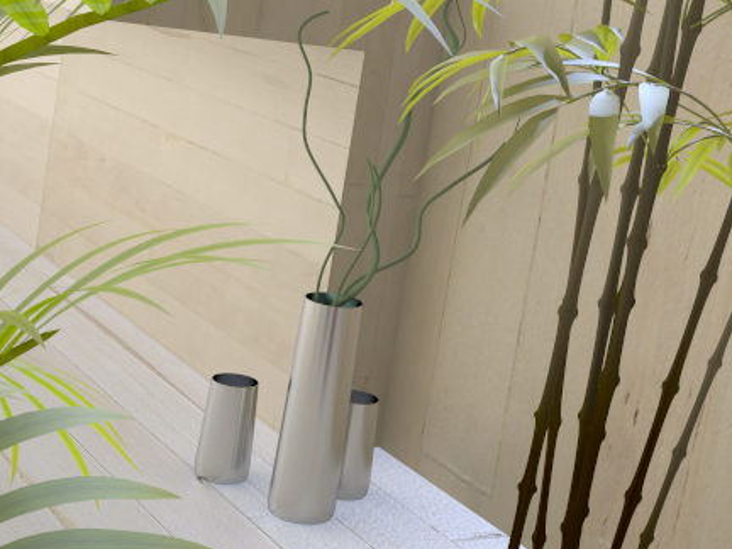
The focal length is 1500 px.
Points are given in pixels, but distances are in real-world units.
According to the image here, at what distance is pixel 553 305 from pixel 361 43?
47cm

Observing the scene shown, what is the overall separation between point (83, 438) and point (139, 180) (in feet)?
2.41

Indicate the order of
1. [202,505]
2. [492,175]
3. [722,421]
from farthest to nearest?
[202,505] > [722,421] > [492,175]

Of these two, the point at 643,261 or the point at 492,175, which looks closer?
the point at 492,175

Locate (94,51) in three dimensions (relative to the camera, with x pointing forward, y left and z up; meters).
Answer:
(0.65, 0.12, 0.10)

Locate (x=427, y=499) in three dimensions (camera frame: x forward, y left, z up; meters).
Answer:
(2.15, -0.09, -0.31)

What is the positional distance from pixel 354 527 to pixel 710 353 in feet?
1.80

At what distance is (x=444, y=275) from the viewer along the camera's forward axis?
2.19m

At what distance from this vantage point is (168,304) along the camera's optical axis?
267 cm

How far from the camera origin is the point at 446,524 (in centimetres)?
206

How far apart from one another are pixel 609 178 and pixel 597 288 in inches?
42.7

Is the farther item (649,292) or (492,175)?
(649,292)

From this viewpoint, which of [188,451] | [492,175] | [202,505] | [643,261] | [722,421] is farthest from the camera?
[188,451]

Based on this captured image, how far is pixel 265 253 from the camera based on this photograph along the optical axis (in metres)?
2.38

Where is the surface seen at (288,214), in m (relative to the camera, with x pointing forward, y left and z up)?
(2.31, 0.12, 0.09)

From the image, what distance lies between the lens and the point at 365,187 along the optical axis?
2.20 meters

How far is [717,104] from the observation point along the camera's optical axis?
1.72 meters

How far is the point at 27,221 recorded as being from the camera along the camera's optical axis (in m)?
3.30

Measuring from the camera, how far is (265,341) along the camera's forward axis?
237cm

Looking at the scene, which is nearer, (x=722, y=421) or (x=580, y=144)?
(x=722, y=421)

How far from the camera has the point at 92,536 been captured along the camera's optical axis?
2.40 ft

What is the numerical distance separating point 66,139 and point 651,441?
2.24 meters

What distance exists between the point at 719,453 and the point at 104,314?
144 centimetres
